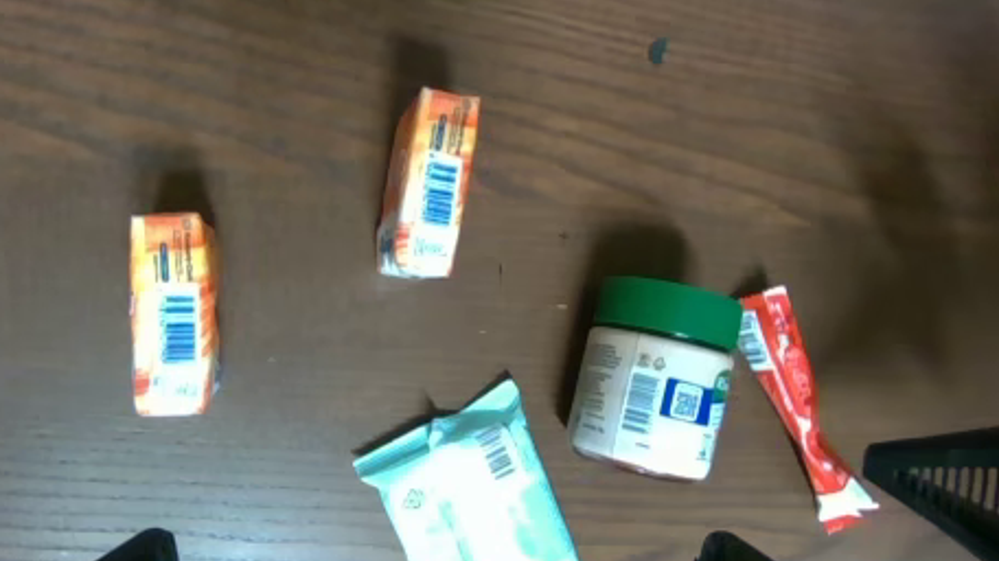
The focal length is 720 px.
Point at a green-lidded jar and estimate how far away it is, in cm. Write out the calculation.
Location: (667, 325)
Endpoints: (633, 467), (677, 284)
Size in pixels = sqrt((677 - 633)^2 + (467 - 284)^2) = 188 px
Actual size: about 8.2 cm
Distance from the camera = focal length * actual size / size in pixels = 720 * 8.2 / 188 = 31.4 cm
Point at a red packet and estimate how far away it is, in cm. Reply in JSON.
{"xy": [772, 347], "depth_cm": 38.7}
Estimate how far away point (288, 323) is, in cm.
32.3
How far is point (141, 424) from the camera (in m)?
0.307
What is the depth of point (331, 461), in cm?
33.1
